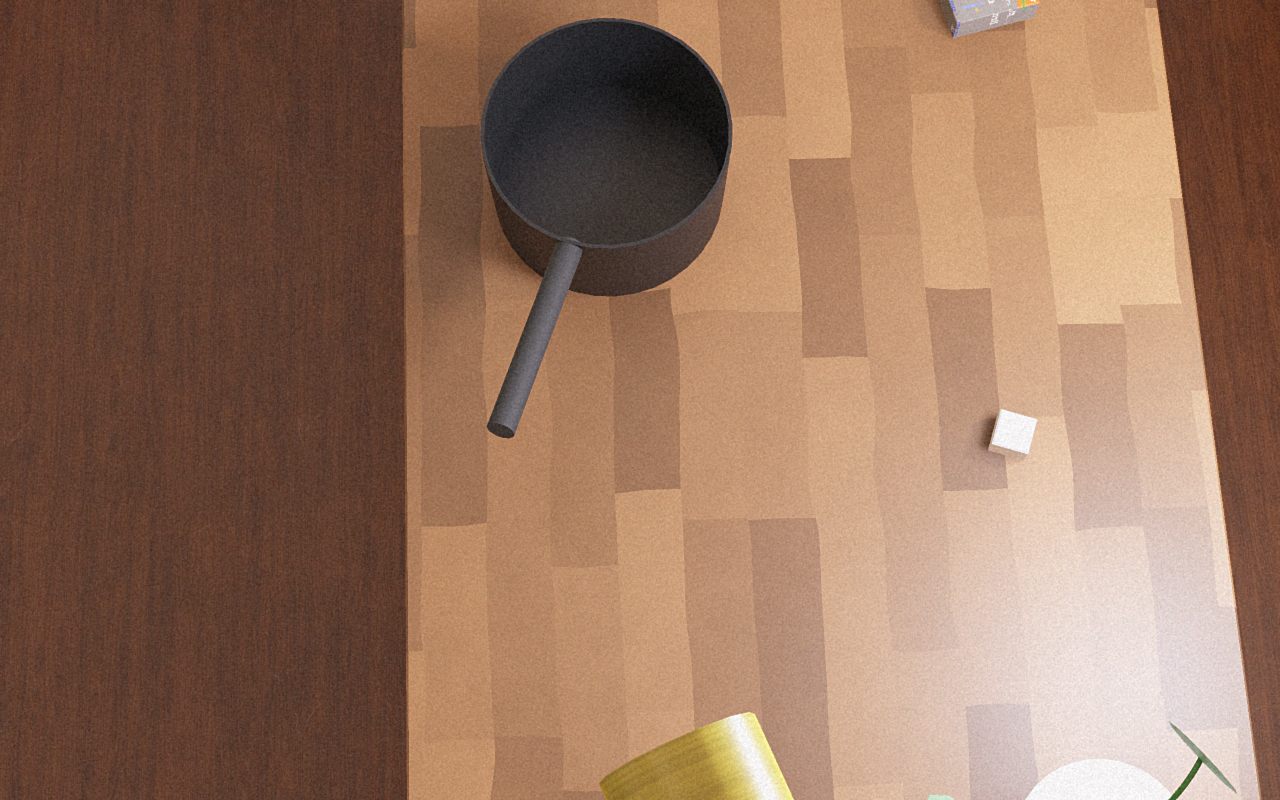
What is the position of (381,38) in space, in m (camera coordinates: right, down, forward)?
(-0.354, -0.496, 2.766)

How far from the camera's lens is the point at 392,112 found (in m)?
2.732

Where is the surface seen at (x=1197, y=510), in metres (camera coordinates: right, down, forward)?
(0.448, 0.089, 1.621)

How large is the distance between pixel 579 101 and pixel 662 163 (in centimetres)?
9.1

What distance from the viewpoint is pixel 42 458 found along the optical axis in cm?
258.6

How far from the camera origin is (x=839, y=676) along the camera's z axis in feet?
5.189

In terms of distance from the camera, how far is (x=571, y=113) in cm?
172.3

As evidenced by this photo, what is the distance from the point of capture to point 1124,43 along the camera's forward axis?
68.77 inches

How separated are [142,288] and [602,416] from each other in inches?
47.18

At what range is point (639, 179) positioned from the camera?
170.5 cm

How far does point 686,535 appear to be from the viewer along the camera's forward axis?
161.6 cm

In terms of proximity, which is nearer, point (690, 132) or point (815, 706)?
point (815, 706)

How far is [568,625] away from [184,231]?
1.282m

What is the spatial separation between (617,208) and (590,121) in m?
0.084

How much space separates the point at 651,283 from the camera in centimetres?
166.7

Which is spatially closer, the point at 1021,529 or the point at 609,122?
the point at 1021,529
